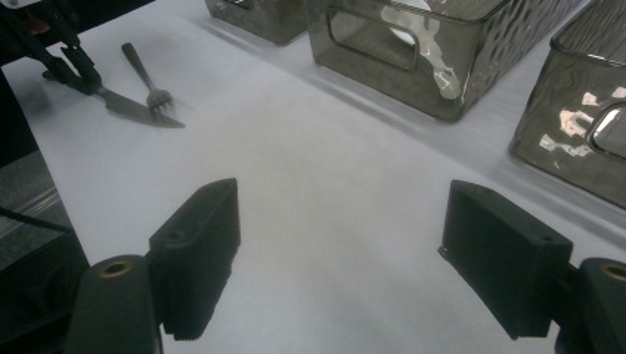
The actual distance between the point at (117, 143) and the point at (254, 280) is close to 0.19 m.
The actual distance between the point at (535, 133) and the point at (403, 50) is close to 0.15 m.
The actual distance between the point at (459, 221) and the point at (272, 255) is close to 0.12 m.
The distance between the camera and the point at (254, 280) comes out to 0.18 m.
